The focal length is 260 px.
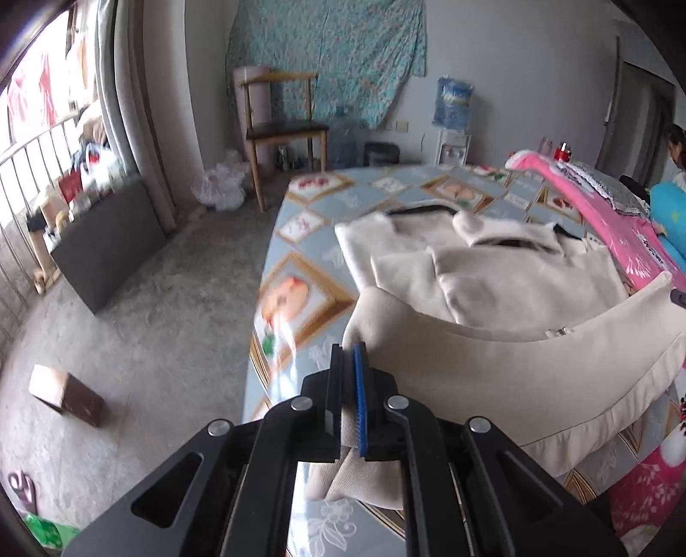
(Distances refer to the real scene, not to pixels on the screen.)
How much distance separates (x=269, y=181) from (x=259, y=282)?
930 millimetres

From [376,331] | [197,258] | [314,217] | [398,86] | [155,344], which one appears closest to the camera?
[376,331]

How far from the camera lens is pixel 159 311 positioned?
2.774 ft

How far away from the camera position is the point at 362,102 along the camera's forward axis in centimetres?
151.1

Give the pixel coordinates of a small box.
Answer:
(64, 393)

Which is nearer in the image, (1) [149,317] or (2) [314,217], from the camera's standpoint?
(2) [314,217]

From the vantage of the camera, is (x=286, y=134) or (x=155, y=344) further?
(x=286, y=134)

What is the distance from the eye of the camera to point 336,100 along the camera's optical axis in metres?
1.492

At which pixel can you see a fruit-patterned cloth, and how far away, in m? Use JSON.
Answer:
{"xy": [296, 295], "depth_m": 0.290}

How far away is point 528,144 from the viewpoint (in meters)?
1.634

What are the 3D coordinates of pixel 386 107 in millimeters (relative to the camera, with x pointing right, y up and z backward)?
(300, 1268, -1508)

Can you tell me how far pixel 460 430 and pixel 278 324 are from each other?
0.754 ft

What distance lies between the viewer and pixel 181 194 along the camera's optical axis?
1.328 meters

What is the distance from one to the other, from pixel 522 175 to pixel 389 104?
4.503 ft

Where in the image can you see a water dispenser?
(452,112)

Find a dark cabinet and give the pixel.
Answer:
[107, 244]

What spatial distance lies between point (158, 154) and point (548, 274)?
1.750 meters

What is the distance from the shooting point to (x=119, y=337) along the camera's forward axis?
0.746 meters

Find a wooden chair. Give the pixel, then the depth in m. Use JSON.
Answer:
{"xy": [279, 128], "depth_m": 1.132}

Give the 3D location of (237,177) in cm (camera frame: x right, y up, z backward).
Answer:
(-60.3, 63.6, -132.1)

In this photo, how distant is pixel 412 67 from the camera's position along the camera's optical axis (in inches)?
51.70

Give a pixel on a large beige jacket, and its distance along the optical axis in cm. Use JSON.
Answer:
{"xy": [506, 274], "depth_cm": 27.1}

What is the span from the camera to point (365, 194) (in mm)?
447
